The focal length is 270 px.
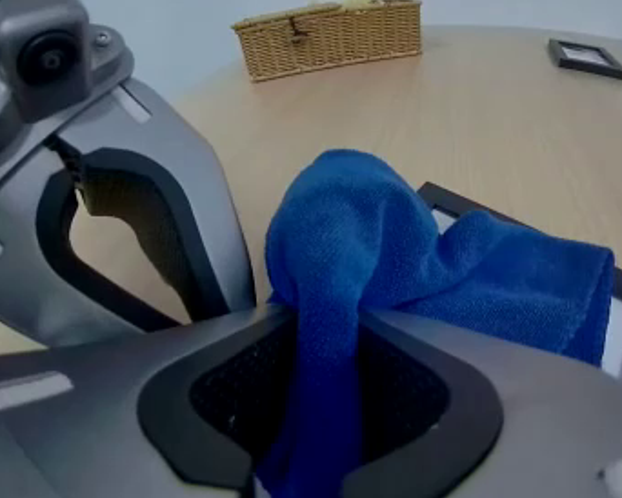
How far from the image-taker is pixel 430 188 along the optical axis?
6.51 inches

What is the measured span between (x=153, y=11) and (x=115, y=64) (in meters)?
1.206

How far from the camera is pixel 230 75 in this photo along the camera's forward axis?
46.6 cm

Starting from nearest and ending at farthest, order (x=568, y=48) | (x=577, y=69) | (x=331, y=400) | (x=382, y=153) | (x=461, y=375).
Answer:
1. (x=461, y=375)
2. (x=331, y=400)
3. (x=382, y=153)
4. (x=577, y=69)
5. (x=568, y=48)

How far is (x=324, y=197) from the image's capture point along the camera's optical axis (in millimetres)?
111

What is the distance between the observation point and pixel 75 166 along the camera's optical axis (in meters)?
0.069

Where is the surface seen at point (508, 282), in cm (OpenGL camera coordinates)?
(9.0, -2.0, -11.2)

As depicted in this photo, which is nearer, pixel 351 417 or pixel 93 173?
pixel 93 173

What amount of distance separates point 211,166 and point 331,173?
0.167 ft

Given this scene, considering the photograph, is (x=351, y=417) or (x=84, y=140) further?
(x=351, y=417)

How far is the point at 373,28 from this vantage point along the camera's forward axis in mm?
324

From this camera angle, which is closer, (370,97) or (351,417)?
(351,417)

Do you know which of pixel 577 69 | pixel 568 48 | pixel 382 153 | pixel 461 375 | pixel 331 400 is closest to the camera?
pixel 461 375

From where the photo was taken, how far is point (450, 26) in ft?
1.525

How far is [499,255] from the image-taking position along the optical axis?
11.6 centimetres

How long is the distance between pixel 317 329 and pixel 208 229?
0.052 metres

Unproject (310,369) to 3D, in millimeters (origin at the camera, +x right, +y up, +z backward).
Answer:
(-1, -46, -104)

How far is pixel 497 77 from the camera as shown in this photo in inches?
10.29

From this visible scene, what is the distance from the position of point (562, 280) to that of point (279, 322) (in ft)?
0.423

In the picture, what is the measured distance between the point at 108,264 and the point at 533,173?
0.330m

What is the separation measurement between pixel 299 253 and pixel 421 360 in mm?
56

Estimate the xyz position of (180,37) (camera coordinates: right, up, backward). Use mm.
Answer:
(-526, 775, -795)

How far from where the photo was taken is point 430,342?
79mm
